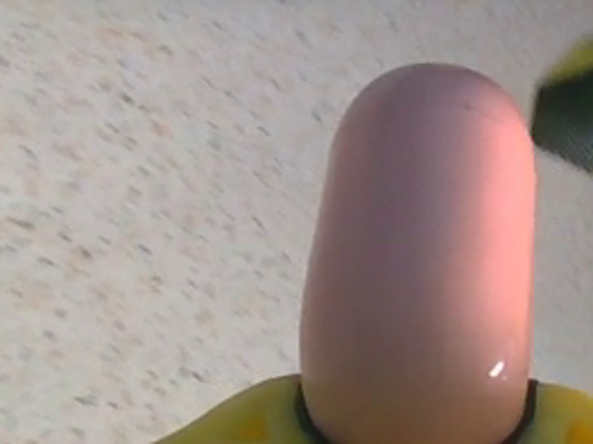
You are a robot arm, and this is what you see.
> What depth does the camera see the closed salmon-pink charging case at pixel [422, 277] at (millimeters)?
75 mm
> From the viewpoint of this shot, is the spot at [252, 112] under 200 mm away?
no
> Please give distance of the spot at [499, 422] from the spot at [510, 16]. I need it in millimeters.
496 mm
